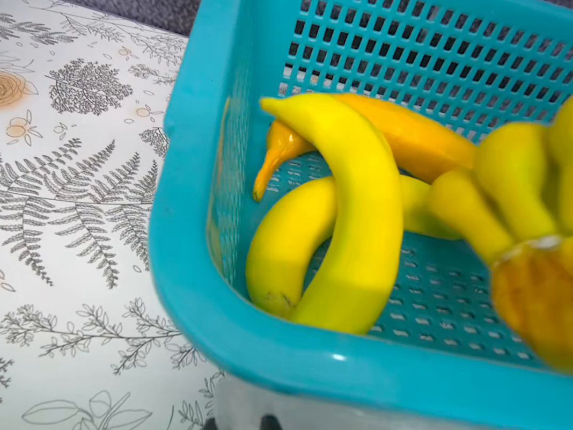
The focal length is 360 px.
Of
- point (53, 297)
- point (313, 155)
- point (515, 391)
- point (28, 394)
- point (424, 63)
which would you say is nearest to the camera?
point (515, 391)

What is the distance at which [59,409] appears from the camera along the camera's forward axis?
0.440ft

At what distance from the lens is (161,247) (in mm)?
77

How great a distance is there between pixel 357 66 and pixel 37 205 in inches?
9.05

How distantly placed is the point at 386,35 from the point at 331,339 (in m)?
0.24

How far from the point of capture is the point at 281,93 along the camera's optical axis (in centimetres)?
27.7

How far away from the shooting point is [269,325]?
0.242 feet

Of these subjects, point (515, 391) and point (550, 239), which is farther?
point (550, 239)

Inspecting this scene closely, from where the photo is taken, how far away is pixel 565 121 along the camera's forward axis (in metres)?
0.15

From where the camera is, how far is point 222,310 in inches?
2.86

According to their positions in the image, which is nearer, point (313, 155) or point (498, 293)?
point (498, 293)

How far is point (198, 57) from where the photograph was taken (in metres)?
0.12

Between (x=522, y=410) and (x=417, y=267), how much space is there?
163 millimetres

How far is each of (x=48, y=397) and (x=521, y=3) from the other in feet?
1.14

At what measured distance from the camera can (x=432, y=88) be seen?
0.29 meters

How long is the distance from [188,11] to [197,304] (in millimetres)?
353

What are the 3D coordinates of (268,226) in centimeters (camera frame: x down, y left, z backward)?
(0.6, 1.1, -19.2)

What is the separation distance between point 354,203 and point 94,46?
24.3cm

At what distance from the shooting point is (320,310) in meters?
0.16

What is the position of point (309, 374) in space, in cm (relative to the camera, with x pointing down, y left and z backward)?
(2.9, -0.4, -7.1)

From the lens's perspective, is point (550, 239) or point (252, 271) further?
point (252, 271)

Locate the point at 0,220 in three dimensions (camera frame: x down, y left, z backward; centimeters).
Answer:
(0.3, 15.1, -17.1)

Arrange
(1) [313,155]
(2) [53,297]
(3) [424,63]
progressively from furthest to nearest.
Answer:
1. (3) [424,63]
2. (1) [313,155]
3. (2) [53,297]
